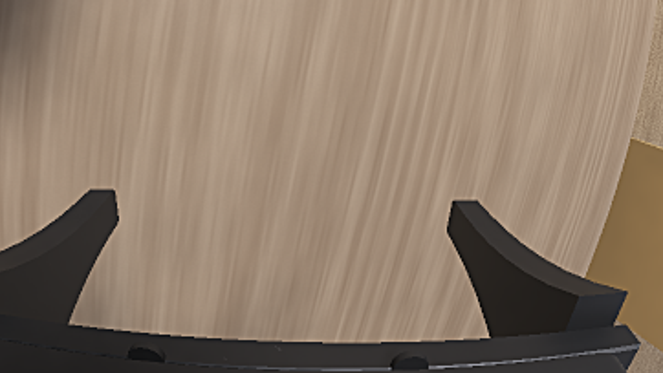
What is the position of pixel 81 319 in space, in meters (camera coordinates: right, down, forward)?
(-0.120, 0.066, 0.206)

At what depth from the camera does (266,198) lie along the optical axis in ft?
0.735

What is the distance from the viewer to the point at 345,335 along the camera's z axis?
0.897 feet

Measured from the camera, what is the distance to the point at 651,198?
2.720 ft

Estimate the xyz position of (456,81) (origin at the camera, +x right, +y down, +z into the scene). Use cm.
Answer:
(6.7, -5.5, 24.6)

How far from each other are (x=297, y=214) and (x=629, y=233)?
90.6 cm

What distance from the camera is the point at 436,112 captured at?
0.247 meters

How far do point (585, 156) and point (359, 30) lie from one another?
0.200 meters

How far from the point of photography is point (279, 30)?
0.656 ft

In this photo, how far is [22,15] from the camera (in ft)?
0.506

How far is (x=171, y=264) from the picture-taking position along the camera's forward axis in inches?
8.49

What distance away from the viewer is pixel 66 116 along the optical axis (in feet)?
0.575

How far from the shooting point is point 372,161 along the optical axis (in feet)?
0.790

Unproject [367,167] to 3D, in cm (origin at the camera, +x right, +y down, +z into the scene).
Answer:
(1.8, -1.0, 24.0)
